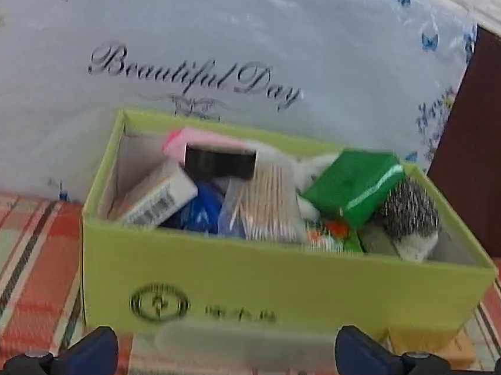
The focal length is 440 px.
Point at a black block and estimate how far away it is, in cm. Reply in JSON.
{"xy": [220, 163], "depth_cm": 27.7}
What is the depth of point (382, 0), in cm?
30.9
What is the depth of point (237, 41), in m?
0.321
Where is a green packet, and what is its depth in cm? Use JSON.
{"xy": [352, 185], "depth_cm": 29.8}
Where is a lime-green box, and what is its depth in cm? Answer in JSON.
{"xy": [279, 287], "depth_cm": 25.3}
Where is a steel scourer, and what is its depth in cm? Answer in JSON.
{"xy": [411, 211], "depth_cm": 29.2}
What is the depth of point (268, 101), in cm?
35.2
